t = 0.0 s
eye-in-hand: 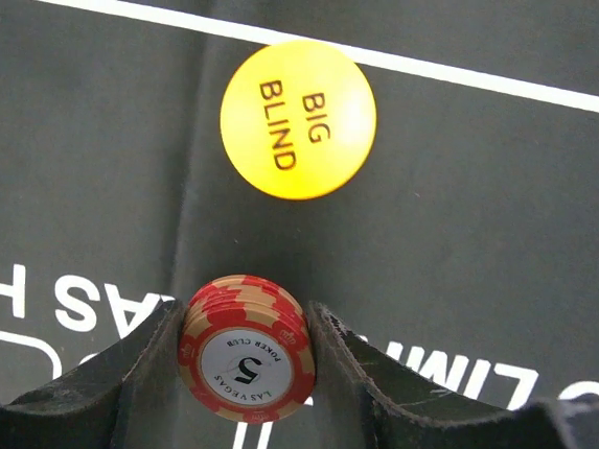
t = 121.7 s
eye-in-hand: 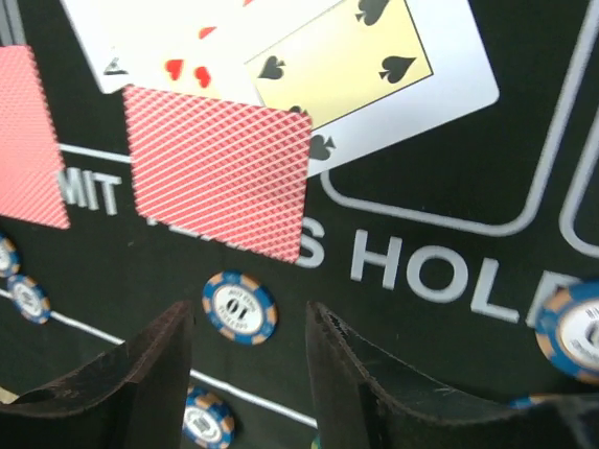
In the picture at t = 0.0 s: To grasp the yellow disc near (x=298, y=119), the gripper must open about 4.9 centimetres.
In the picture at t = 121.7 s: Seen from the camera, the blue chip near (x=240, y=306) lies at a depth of 22.0 centimetres.
